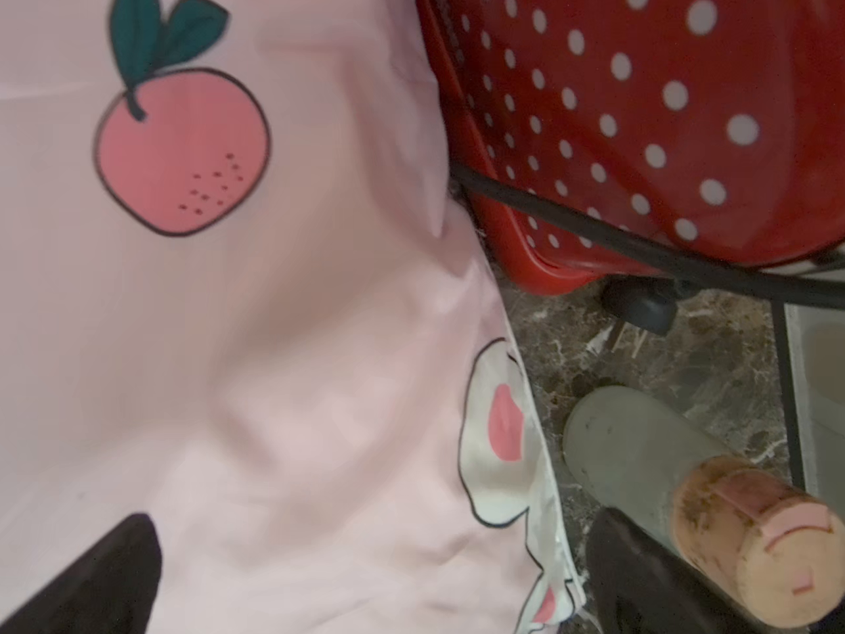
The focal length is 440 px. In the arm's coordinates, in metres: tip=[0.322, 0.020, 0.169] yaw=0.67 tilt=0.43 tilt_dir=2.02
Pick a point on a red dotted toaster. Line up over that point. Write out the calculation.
Red dotted toaster: at (666, 62)
Where the gripper would land: (357, 449)
Gap right in the picture ~ 0.069 m
Gap up in the picture ~ 0.101 m
Picture right, in the arm's axes = (cos(yaw), sin(yaw)) = (cos(0.67), sin(0.67)) = (0.784, 0.621)
Picture up, in the arm's axes = (-sin(yaw), cos(yaw)) = (-0.621, 0.784)
Move = gap right * picture right + gap up * picture up = 0.069 * (0.784, 0.621) + 0.101 * (-0.621, 0.784) = (-0.009, 0.122) m
Target = tip + move = (0.322, 0.020) + (-0.009, 0.122) = (0.313, 0.142) m
Length of the move = sqrt((-0.009)**2 + 0.122**2) = 0.122 m
Lined up before the move (within 0.02 m)? 0.122 >= 0.02, so no
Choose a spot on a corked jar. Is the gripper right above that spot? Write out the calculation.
Corked jar: at (698, 495)
Where the gripper would land: (357, 449)
Gap right in the picture ~ 0.147 m
Gap up in the picture ~ -0.034 m
Picture right, in the arm's axes = (cos(yaw), sin(yaw)) = (cos(0.67), sin(0.67)) = (0.784, 0.621)
Picture up, in the arm's axes = (-sin(yaw), cos(yaw)) = (-0.621, 0.784)
Move = gap right * picture right + gap up * picture up = 0.147 * (0.784, 0.621) + (-0.034) * (-0.621, 0.784) = (0.136, 0.065) m
Target = tip + move = (0.322, 0.020) + (0.136, 0.065) = (0.458, 0.085) m
Length of the move = sqrt(0.136**2 + 0.065**2) = 0.151 m
Lined up (within 0.02 m)? 0.151 >= 0.02, so no
